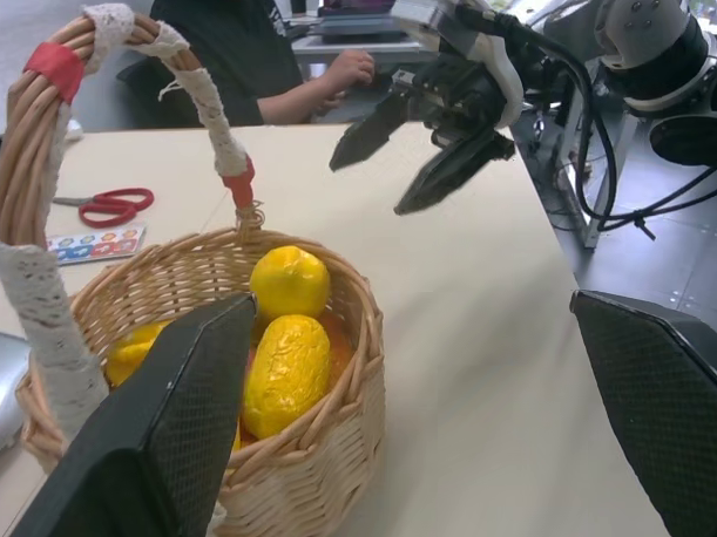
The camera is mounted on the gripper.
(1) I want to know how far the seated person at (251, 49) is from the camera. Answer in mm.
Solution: Roughly 994 mm
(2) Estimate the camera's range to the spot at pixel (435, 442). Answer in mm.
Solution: Roughly 309 mm
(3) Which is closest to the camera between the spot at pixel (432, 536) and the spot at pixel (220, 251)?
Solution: The spot at pixel (432, 536)
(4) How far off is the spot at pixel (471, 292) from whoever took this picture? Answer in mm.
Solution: Roughly 432 mm
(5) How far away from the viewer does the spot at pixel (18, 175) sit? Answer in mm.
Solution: Roughly 139 mm
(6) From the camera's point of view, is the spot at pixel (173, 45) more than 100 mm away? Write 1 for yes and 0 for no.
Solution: 1
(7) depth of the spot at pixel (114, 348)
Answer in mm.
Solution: Roughly 324 mm
